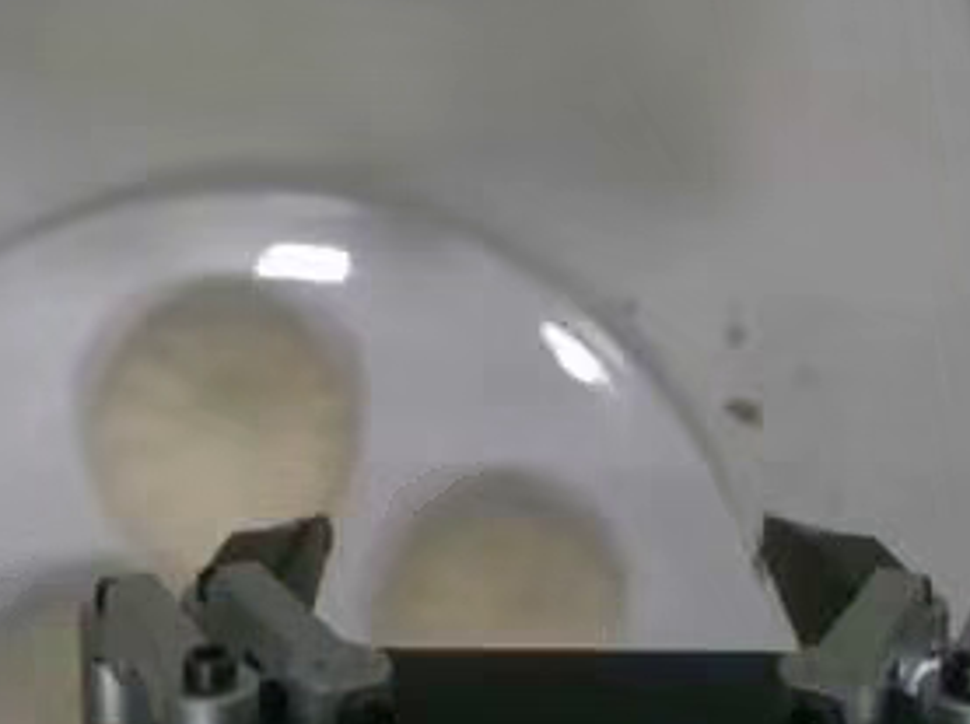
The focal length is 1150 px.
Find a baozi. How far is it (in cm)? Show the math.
Pixel: (492, 561)
Edges: (386, 557), (621, 557)
Span in the image = 621 - 386 = 235 px
True span ≈ 7.6 cm
Distance = focal length × true span / span in the image = 1150 × 7.6 / 235 = 37.2 cm
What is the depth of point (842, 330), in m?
0.414
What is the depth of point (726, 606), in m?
0.378
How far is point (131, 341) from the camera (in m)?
0.343
